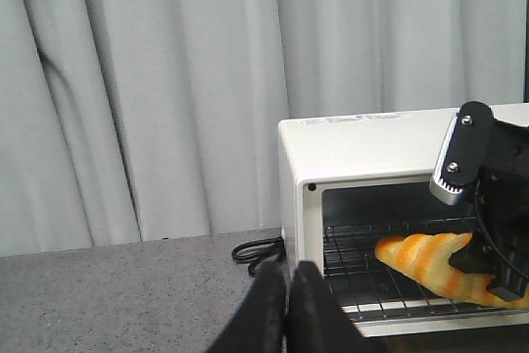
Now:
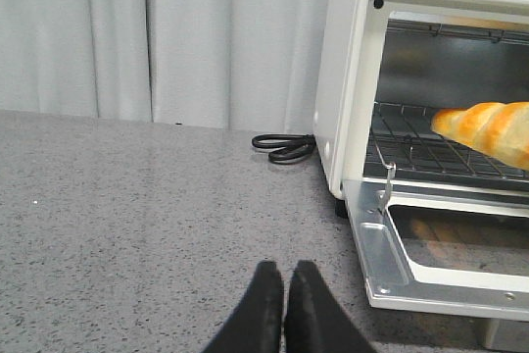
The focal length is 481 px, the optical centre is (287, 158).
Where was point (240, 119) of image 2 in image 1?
[219, 222]
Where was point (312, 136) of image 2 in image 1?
[282, 240]
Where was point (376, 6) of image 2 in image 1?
[310, 189]
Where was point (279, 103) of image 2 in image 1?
[251, 204]
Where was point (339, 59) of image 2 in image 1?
[290, 213]
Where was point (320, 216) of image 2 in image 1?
hidden
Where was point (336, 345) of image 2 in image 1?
on the gripper
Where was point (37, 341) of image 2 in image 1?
out of view
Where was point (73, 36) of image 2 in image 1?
[60, 183]
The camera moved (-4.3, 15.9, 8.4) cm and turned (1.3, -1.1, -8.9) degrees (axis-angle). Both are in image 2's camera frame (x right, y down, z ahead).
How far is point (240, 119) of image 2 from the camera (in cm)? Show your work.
Same point in image 1: (219, 222)
Lens distortion: small
Corrected for the turn = (219, 222) rotated by (-1.3, 1.1, 8.9) degrees = (218, 222)
Disparity in y = 222 − 119 = 103 px
Pixels from centre = 222 − 158 = 64 px
Depth = (focal length × move down − pixels from centre × move ahead) ÷ disparity = (481 × 15.9 − 64 × 8.4) ÷ 103 = (7647.9 − 537.6) ÷ 103 = 7110.3 ÷ 103 = 69.0 cm
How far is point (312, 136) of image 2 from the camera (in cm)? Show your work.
Same point in image 1: (282, 240)
Lens distortion: small
Corrected for the turn = (282, 240) rotated by (-1.3, 1.1, 8.9) degrees = (278, 250)
Disparity in y = 250 − 136 = 114 px
Pixels from centre = 250 − 158 = 92 px
Depth = (focal length × move down − pixels from centre × move ahead) ÷ disparity = (481 × 15.9 − 92 × 8.4) ÷ 114 = (7647.9 − 772.8) ÷ 114 = 6875.1 ÷ 114 = 60.3 cm
